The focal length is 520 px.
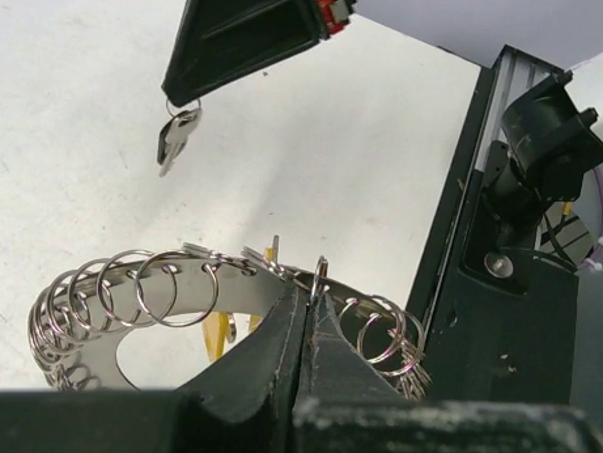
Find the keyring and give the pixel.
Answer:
(131, 296)

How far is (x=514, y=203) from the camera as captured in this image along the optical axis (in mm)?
503

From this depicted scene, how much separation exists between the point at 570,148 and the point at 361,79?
28.6 centimetres

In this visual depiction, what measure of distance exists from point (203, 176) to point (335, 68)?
9.41 inches

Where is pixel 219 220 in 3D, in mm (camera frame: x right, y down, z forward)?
(-75, -5, 477)

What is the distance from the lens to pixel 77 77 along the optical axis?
54.9 centimetres

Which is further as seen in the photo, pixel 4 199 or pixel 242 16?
pixel 4 199

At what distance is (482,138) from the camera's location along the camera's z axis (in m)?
0.615

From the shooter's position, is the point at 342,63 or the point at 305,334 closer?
the point at 305,334

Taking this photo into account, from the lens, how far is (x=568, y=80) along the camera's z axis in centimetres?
42.6

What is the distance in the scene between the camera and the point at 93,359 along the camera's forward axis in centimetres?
17.6

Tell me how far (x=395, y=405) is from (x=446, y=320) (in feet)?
1.483

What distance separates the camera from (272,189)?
0.510 metres

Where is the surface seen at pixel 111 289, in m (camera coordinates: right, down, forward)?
(-0.056, 0.019, 0.154)

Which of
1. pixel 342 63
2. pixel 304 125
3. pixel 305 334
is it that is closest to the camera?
pixel 305 334

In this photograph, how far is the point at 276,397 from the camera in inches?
2.95

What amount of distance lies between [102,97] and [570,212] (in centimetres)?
52.1

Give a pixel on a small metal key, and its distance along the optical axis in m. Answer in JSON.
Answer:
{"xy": [175, 140], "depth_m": 0.284}

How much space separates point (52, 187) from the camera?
466 mm
